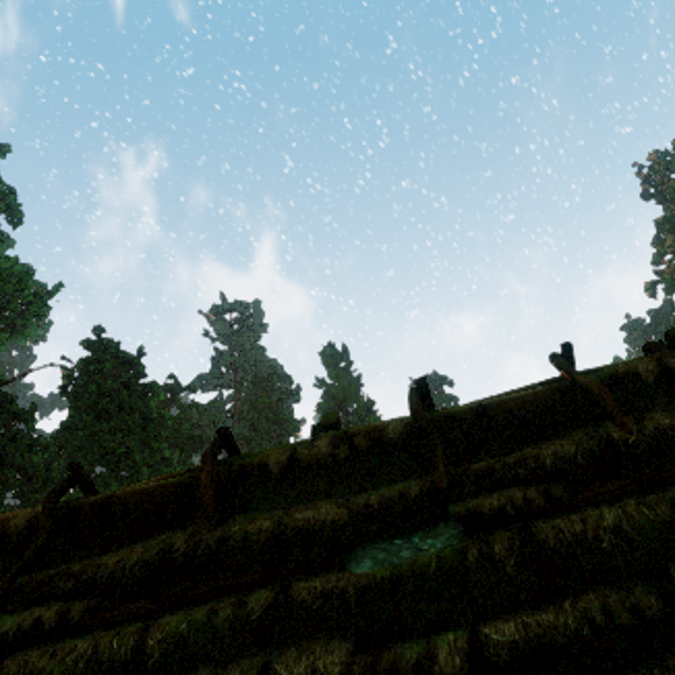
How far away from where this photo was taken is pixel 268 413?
66.4 metres

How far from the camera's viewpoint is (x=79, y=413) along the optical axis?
5005 centimetres

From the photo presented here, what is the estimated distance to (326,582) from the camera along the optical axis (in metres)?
4.87

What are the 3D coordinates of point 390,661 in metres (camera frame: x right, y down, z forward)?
(0.34, 2.03, 4.01)

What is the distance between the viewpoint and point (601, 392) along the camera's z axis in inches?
243

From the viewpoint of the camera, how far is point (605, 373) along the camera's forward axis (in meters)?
6.71

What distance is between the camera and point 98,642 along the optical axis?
506 centimetres

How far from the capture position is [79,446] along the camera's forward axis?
49.7 meters

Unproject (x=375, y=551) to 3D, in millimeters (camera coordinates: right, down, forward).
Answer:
(322, 1686, 5090)

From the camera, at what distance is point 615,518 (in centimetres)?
454

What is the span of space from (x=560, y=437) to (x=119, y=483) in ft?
147

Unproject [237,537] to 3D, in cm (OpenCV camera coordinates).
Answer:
(-83, 176, 588)

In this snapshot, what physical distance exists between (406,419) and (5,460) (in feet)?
138

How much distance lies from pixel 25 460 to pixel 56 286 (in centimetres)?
1908

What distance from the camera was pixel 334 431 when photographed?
7.11 m
